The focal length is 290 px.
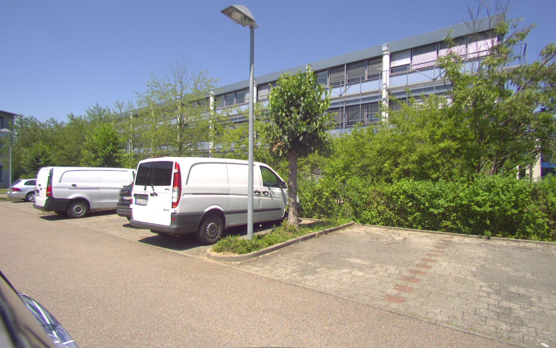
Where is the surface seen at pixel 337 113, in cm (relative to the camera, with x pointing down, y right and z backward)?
(-131, 144, -655)

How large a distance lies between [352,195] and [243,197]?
3.91 metres

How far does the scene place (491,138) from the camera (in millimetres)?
9787

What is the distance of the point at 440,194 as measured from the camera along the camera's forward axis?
7.48 metres

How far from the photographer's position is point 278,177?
27.7 feet

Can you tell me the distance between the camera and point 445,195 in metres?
7.42

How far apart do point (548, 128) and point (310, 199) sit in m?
6.99

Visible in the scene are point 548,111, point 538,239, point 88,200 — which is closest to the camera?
point 538,239

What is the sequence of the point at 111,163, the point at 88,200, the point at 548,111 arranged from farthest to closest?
the point at 111,163 → the point at 88,200 → the point at 548,111

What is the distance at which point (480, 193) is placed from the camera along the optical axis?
270 inches

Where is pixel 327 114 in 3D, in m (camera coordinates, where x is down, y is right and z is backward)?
(-1.29, 1.22, -6.53)

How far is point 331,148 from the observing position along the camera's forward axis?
7330 millimetres

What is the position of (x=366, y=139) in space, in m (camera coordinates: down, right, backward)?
(-1.14, 3.31, -10.28)

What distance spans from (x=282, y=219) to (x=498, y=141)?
23.2 ft

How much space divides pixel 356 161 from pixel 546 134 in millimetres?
5523

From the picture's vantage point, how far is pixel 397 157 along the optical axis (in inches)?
357

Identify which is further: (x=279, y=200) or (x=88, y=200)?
(x=88, y=200)

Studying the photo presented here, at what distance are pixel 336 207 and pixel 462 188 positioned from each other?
357 cm

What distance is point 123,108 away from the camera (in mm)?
29853

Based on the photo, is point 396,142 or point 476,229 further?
point 396,142

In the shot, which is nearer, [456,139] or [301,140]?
[301,140]

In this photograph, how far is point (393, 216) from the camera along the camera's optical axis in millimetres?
8327

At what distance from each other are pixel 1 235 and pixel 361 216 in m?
9.95
